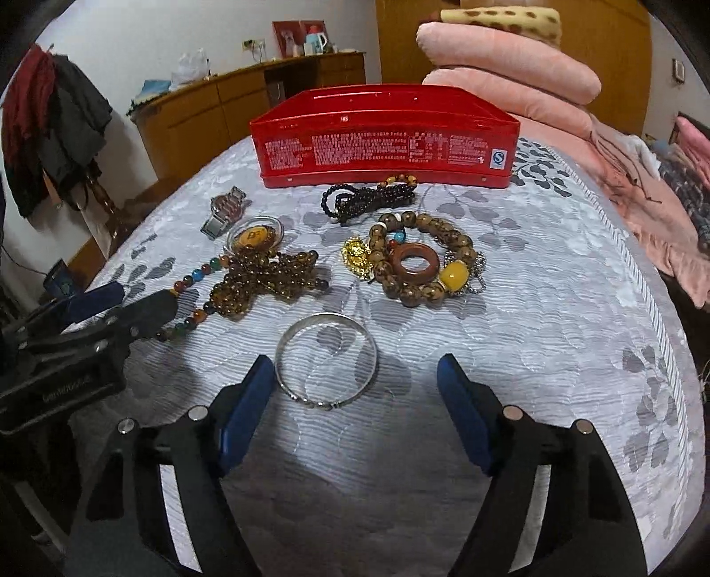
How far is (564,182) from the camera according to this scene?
0.767 feet

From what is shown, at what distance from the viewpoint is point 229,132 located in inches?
52.43

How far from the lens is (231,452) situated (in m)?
0.063

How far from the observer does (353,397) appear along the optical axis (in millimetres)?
112

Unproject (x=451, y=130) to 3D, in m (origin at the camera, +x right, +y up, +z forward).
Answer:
(0.078, 0.133, 0.187)

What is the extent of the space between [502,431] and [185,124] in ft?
5.530

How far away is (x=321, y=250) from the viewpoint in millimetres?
177

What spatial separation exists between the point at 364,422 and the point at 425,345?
0.047m

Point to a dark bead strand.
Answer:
(368, 198)

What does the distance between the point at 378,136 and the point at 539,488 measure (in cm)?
25.3

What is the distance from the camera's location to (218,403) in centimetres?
7.6

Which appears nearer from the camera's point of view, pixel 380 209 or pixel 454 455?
pixel 454 455

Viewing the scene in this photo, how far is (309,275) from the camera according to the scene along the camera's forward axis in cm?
15.6

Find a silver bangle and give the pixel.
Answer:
(326, 359)

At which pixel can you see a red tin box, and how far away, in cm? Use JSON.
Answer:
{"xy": [384, 135], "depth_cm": 19.8}

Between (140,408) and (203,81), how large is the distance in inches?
66.58

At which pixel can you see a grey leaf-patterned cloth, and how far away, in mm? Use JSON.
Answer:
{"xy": [554, 275], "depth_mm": 147}

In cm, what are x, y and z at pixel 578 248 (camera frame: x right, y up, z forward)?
(17.8, 3.4, 16.2)

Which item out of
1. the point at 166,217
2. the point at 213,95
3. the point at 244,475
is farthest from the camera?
the point at 213,95

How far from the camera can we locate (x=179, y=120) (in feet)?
3.334

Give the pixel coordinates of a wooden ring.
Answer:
(416,264)

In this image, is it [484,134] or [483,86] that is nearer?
[484,134]
